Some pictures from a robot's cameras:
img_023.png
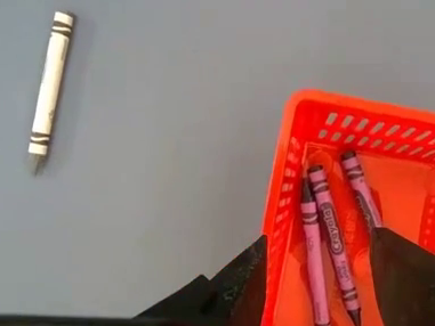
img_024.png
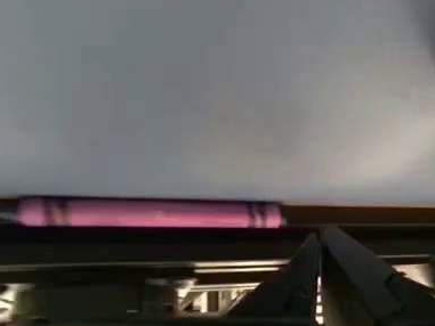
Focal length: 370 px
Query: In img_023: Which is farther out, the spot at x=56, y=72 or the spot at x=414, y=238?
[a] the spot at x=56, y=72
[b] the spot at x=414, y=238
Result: a
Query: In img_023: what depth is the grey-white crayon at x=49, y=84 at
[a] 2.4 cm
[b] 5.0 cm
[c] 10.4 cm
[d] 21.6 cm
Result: d
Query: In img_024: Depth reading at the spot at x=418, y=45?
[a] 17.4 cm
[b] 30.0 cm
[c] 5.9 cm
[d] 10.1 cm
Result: c
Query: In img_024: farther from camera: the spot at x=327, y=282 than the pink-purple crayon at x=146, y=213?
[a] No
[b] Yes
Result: a
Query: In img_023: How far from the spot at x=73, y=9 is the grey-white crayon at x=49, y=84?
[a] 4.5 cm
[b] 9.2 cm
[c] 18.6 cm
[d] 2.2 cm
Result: a
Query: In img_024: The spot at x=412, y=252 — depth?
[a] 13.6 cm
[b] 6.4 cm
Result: a
